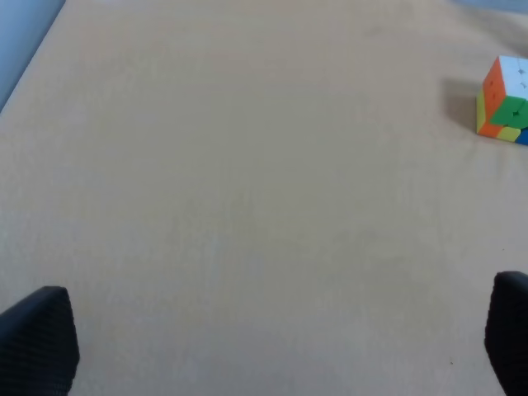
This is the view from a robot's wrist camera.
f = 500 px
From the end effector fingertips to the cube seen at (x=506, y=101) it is sixteen inches.
